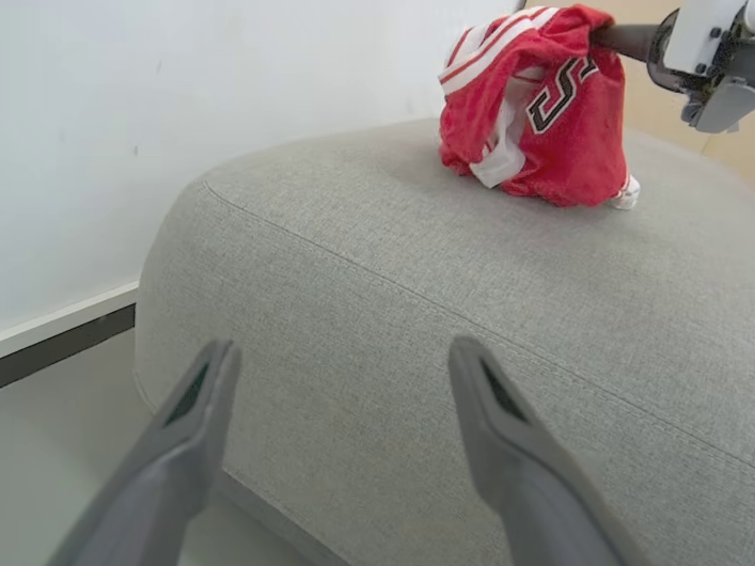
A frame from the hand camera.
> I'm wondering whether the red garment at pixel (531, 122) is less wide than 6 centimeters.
No.
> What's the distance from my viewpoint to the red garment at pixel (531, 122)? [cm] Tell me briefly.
About 37.5 centimeters from the camera.
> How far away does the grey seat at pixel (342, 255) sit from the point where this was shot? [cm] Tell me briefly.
Maybe 35.1 centimeters.
